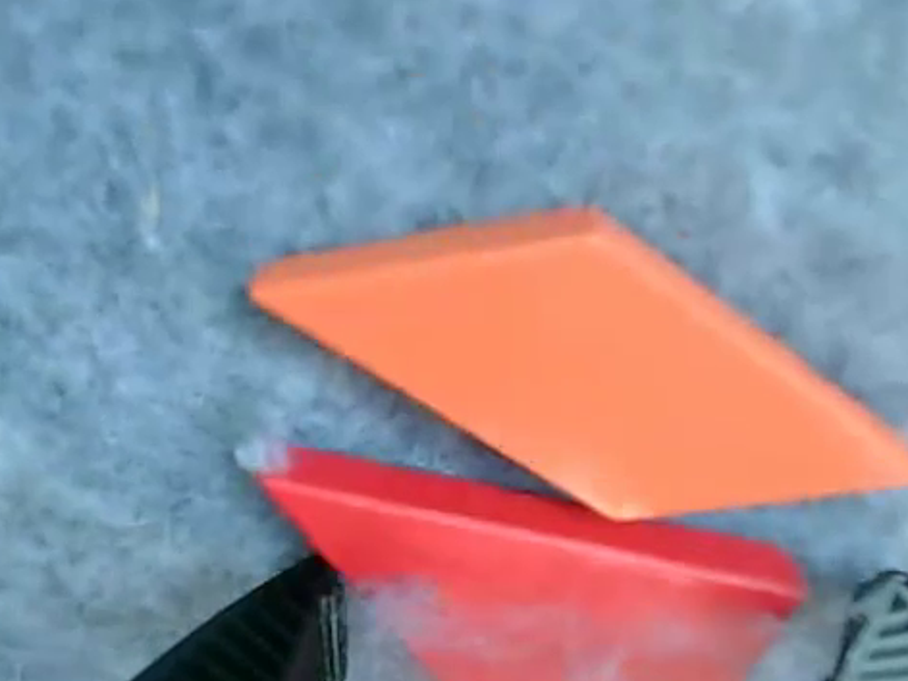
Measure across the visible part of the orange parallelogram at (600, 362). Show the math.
Physical size ≈ 2.6 cm
Opposite edges: (534, 471), (664, 258)
Apparent size = √((664 - 534)² + (471 - 258)²) = 250 px
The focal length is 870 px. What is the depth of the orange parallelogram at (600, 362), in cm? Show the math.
Distance from the camera = focal length · physical size / apparent size = 870 · 2.6 / 250 = 9.0 cm
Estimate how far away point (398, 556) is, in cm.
10.6
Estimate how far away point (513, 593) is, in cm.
10.8
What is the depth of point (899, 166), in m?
0.084
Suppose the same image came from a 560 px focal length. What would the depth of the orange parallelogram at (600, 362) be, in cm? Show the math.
Distance from the camera = focal length · physical size / apparent size = 560 · 2.6 / 250 = 5.8 cm
